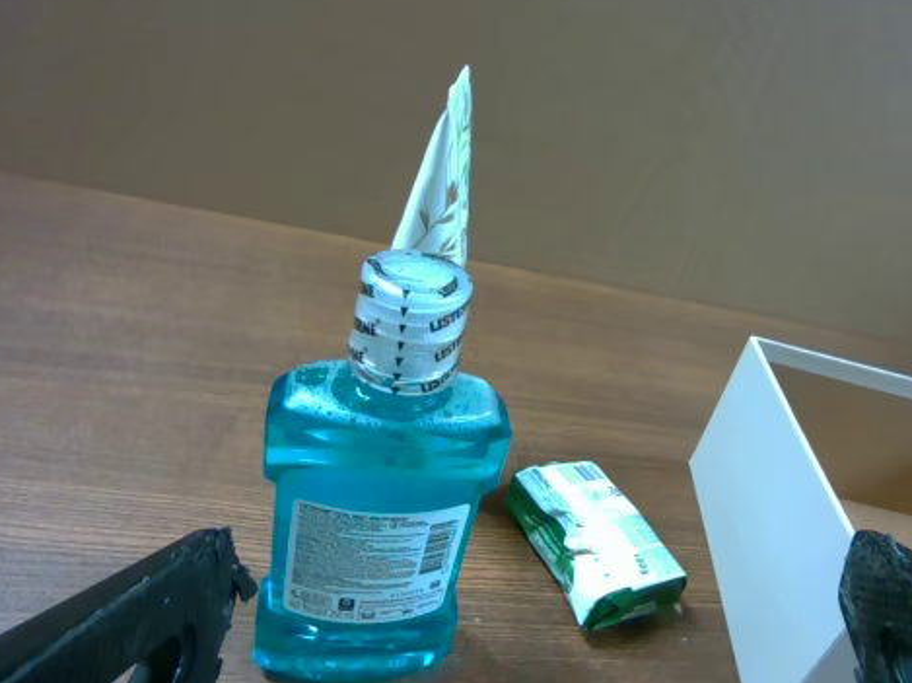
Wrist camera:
[request] If you scanned the image starting at its left edge, which would you reach last, the white patterned tube at column 438, row 172 or the green packet at column 596, row 543?
(1) the green packet
(2) the white patterned tube
[reply] 1
[request] Placing cropped thumbnails of the white patterned tube at column 438, row 172 and the green packet at column 596, row 543 side by side in their original left-to-right order, which would be at the right end, the white patterned tube at column 438, row 172 or the green packet at column 596, row 543?
(1) the white patterned tube
(2) the green packet
[reply] 2
[request] If you rotated this photo by 180 degrees, would the white patterned tube at column 438, row 172 be the lower of the two, compared with the green packet at column 596, row 543?
(1) no
(2) yes
[reply] 2
[request] If rows were numbered upward starting from the bottom edge, which of the white patterned tube at column 438, row 172 or the blue mouthwash bottle at column 382, row 481 would be in a lower-numbered row?
(1) the white patterned tube
(2) the blue mouthwash bottle
[reply] 2
[request] If a point cloud filter discards everything beyond a cutoff distance, which of the green packet at column 596, row 543 or the blue mouthwash bottle at column 382, row 481 could survive while the other is cut?
(1) the blue mouthwash bottle
(2) the green packet
[reply] 1
